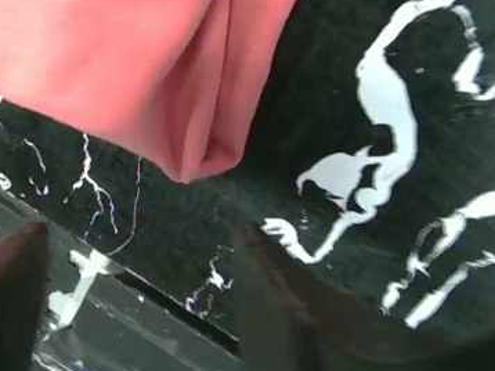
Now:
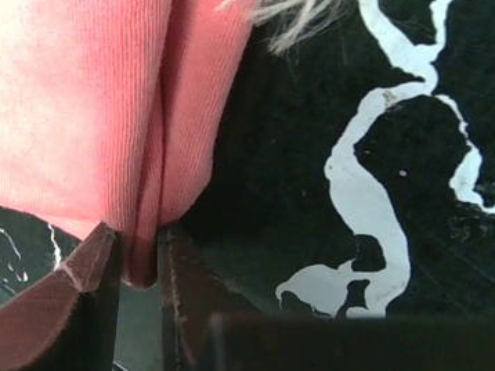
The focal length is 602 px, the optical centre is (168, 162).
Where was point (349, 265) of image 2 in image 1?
[365, 151]
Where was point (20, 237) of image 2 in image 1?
[49, 149]
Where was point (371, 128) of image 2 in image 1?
[399, 34]
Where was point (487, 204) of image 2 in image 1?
[481, 92]
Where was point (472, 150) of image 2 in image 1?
[475, 50]
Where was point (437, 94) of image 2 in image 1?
[455, 6]
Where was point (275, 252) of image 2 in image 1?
[303, 145]
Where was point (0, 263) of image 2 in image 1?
[20, 178]
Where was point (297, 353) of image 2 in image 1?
on the gripper
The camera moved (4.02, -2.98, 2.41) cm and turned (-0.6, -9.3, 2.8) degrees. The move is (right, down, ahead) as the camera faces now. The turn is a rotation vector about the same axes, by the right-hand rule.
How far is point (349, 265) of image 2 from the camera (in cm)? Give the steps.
Same point in image 1: (365, 151)
Lens distortion: small
Corrected for the turn = (365, 151) rotated by (0.6, 9.3, -2.8) degrees = (479, 131)
Disparity in y = 131 - 265 = -134 px
Pixels from centre = 131 - 162 = -31 px
Depth = (focal length · move down - pixels from centre · move ahead) / disparity = (602 · (-2.98) - (-31) · 2.41) / (-134) = (-1793.96 - (-74.71)) / (-134) = -1719.25 / (-134) = 12.8 cm
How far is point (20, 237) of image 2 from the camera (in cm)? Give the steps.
Same point in image 1: (49, 149)
Lens distortion: small
Corrected for the turn = (49, 149) rotated by (0.6, 9.3, -2.8) degrees = (148, 146)
Disparity in x = 148 - 20 = 128 px
Pixels from centre = 148 - 168 = -20 px
Depth = (focal length · move right - pixels from centre · move ahead) / disparity = (602 · 4.02 - (-20) · 2.41) / 128 = (2420.04 - (-48.2)) / 128 = 2468.24 / 128 = 19.3 cm
